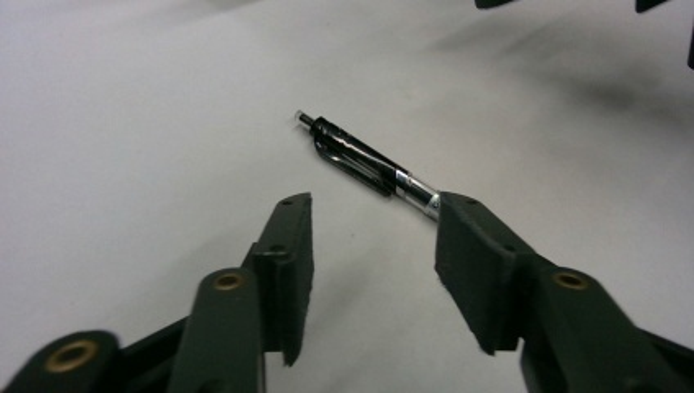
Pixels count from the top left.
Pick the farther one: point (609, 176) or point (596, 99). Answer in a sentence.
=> That's point (596, 99).
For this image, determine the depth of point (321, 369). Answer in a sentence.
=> The camera is 122 millimetres from point (321, 369).
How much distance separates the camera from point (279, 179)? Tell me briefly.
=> 161 millimetres or so.
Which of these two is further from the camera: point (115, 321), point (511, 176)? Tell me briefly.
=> Probably point (511, 176).
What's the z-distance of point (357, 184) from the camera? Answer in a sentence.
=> Its depth is about 165 millimetres.
